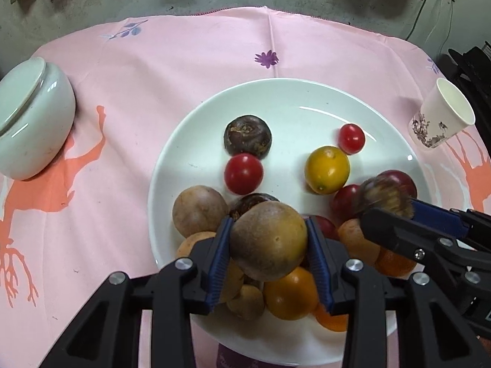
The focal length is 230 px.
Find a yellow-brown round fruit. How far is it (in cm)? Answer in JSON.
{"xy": [268, 238], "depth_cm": 9.7}
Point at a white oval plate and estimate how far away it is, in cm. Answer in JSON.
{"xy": [304, 114], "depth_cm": 23.0}
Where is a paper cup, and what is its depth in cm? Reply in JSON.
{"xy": [446, 112], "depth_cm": 19.8}
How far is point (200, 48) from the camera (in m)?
0.260
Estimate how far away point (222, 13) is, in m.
0.325
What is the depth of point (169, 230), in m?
0.144
